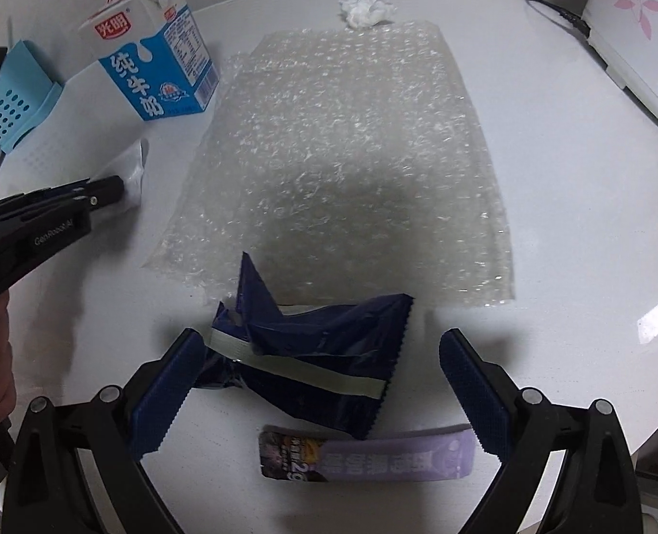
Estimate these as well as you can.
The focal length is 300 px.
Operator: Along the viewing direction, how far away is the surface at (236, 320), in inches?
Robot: I'd estimate 4.5 in.
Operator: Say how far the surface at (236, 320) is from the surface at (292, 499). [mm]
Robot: Around 97 mm.
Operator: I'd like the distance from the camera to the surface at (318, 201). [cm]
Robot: I'd say 15.2 cm.
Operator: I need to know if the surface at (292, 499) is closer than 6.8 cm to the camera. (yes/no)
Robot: No.
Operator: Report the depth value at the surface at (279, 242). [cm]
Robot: Approximately 14.8 cm.
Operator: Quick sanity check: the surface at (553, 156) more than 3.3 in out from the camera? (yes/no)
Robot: Yes.
